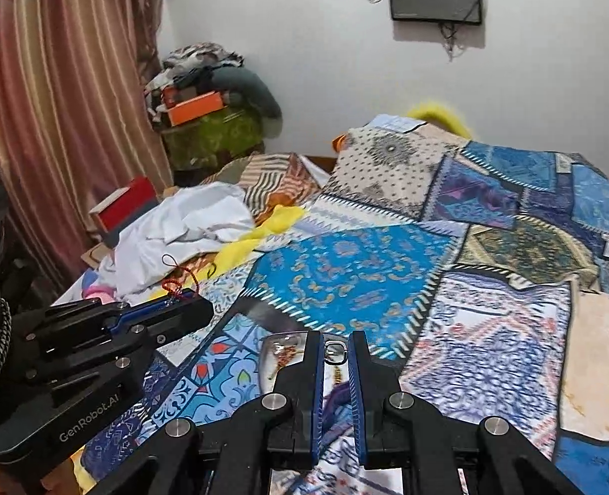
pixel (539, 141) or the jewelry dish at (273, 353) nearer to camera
The jewelry dish at (273, 353).

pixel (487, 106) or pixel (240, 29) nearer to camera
Pixel (487, 106).

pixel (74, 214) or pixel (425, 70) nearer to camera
Pixel (425, 70).

